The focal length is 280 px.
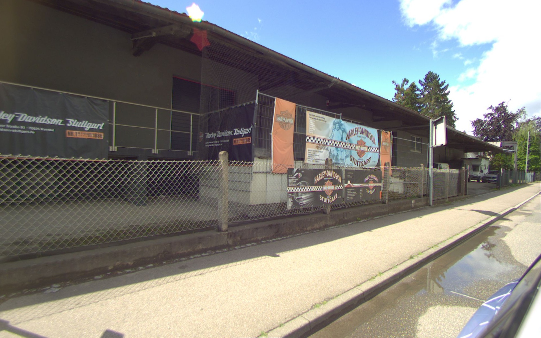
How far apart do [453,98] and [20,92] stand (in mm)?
68712

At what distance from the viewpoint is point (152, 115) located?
8928mm

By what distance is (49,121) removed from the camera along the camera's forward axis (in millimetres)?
5868

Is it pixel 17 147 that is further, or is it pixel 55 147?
pixel 55 147

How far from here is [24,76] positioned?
685 cm

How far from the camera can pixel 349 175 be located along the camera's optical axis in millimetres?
7076

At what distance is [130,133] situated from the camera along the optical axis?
8.49m

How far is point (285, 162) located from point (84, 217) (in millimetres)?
4496

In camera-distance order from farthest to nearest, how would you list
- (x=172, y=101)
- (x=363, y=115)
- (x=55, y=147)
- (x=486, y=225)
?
(x=363, y=115) → (x=172, y=101) → (x=486, y=225) → (x=55, y=147)

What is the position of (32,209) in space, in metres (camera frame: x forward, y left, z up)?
(6.21, 5.21, -0.92)

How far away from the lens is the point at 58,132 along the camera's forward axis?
594cm

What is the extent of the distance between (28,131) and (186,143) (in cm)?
477

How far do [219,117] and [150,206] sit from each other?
9.18ft

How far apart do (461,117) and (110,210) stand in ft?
224

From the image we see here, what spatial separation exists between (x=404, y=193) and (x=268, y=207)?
7.59 metres

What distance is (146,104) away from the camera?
7.19 metres

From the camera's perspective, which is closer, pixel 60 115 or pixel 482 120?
pixel 60 115

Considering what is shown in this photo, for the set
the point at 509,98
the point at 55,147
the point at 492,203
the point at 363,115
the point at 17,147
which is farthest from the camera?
the point at 509,98

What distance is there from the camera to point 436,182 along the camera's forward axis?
1155cm

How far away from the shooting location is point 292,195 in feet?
18.2

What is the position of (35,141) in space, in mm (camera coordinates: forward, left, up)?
(5700, 4724, 479)

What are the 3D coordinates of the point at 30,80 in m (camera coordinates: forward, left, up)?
(6.92, 5.84, 2.02)

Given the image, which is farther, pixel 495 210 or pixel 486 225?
pixel 495 210
